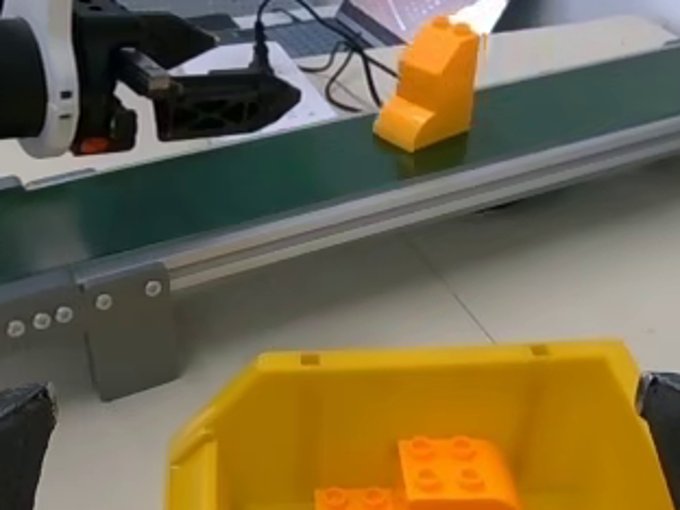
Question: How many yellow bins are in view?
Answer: There is one yellow bin.

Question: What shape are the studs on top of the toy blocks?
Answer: The studs are round, like short cylinders.

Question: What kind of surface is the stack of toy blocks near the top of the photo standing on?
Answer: It is standing on a green conveyor belt.

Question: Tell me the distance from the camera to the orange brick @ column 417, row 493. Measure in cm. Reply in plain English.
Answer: It's roughly 32.4 centimetres from the lens.

